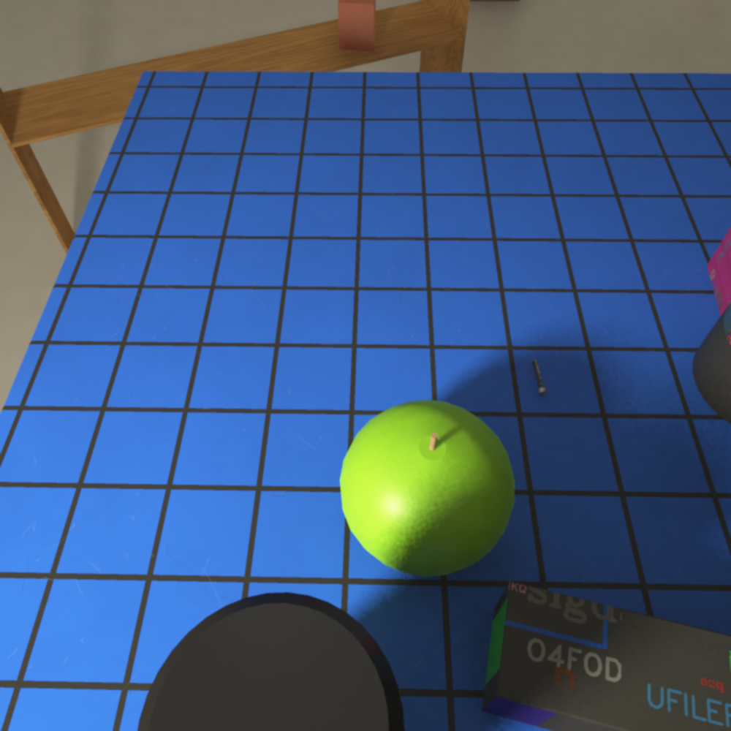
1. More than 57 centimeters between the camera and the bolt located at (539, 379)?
No.
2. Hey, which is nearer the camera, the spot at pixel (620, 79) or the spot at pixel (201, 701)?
The spot at pixel (201, 701).
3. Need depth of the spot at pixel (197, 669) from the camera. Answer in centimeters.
16.0 centimeters.
